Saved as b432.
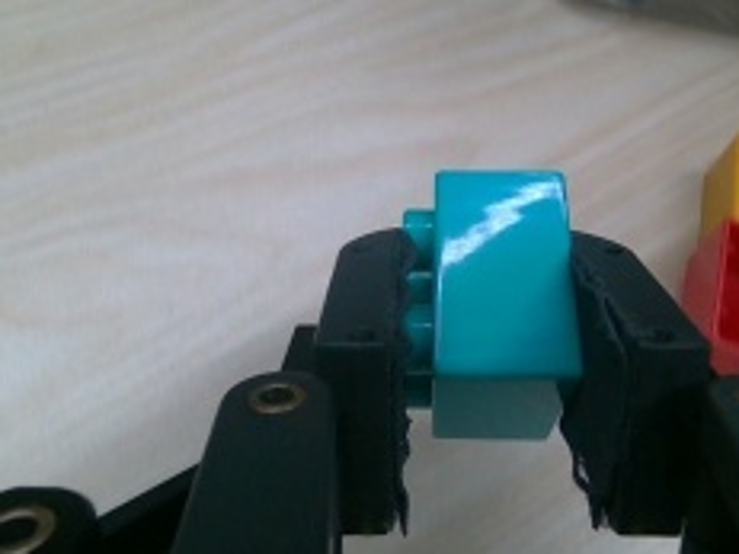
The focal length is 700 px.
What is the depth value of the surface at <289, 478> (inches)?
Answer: 2.4 inches
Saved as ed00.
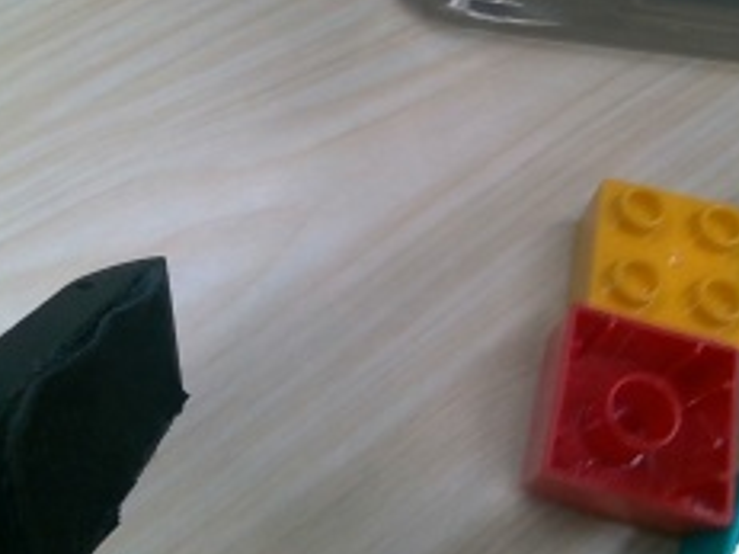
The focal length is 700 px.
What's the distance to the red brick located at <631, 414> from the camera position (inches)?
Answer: 4.8 inches
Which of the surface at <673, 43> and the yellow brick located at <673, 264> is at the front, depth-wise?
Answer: The yellow brick located at <673, 264>
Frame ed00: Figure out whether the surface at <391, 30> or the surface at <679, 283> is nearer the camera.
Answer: The surface at <679, 283>
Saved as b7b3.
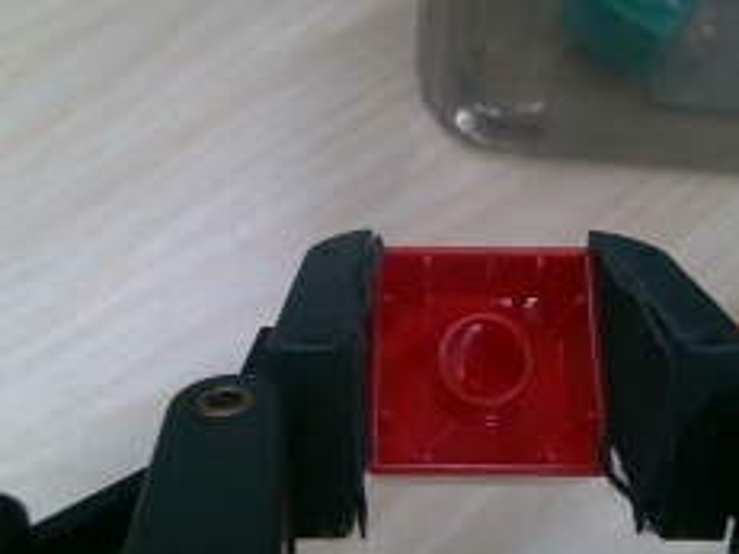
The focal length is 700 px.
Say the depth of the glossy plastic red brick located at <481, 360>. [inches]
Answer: 3.9 inches
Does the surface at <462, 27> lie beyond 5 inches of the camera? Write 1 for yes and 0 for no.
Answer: 1
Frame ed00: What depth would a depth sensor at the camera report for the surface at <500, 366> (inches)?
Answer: 5.6 inches
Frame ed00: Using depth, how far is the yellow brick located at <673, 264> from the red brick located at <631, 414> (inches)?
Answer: 1.2 inches
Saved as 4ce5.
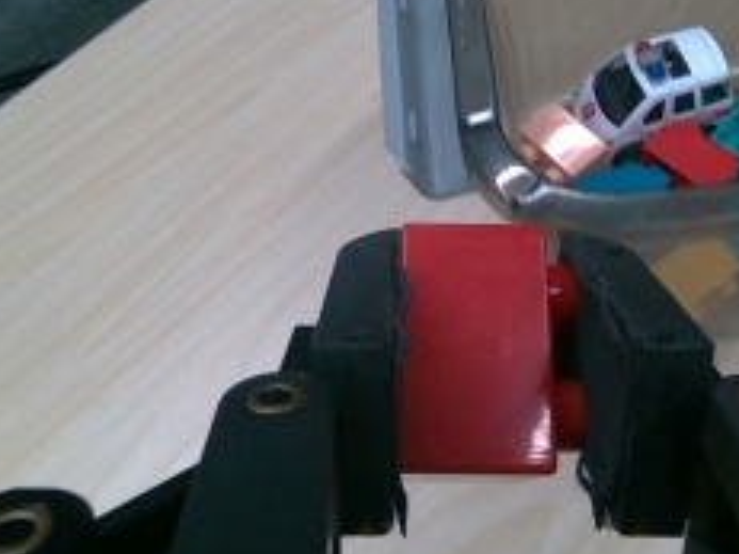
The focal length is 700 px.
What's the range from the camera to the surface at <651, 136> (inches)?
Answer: 10.6 inches
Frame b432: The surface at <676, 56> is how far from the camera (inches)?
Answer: 7.8 inches
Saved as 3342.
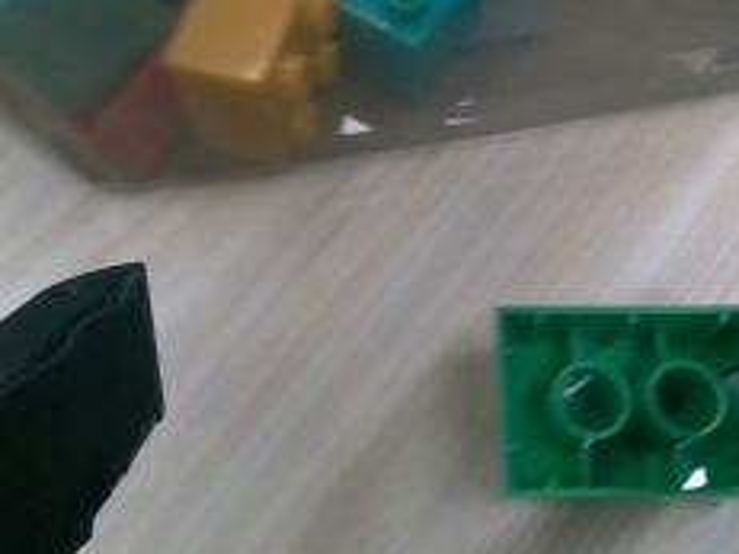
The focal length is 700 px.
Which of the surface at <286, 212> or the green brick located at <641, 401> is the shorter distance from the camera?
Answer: The green brick located at <641, 401>
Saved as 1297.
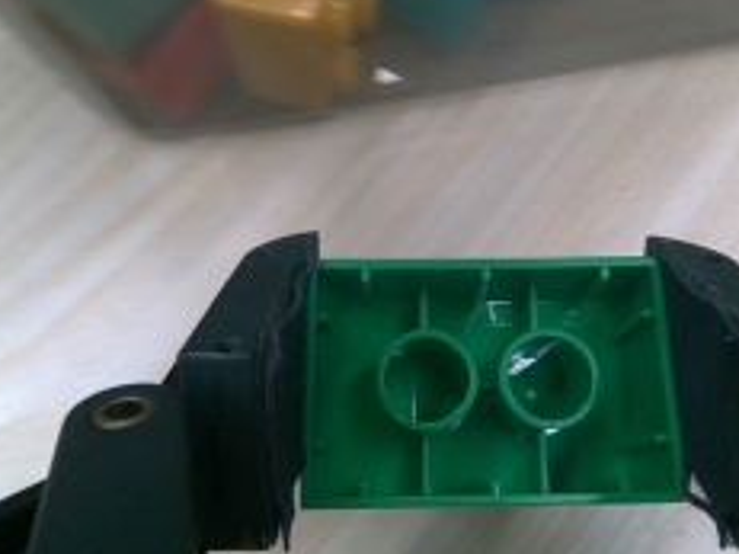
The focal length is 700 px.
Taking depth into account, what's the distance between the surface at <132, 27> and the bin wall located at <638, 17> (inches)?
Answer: 4.5 inches
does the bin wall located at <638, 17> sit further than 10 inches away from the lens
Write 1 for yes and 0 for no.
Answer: 0
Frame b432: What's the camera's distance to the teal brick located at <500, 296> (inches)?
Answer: 3.7 inches
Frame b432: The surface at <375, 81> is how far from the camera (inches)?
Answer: 7.4 inches
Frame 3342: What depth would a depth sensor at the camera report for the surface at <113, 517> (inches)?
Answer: 5.3 inches
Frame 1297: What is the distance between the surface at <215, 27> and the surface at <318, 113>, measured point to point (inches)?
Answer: 1.4 inches
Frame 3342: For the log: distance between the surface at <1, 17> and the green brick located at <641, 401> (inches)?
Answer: 4.5 inches
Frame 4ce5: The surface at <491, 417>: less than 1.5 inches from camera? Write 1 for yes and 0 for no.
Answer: 0
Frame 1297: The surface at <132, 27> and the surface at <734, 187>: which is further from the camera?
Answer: The surface at <734, 187>
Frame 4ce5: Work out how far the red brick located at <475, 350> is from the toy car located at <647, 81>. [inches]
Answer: 8.4 inches
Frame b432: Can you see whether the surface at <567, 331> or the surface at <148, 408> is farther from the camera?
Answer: The surface at <148, 408>
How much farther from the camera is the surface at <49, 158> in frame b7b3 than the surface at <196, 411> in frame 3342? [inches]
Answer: 2.5 inches
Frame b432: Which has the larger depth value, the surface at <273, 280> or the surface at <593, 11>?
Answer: The surface at <593, 11>
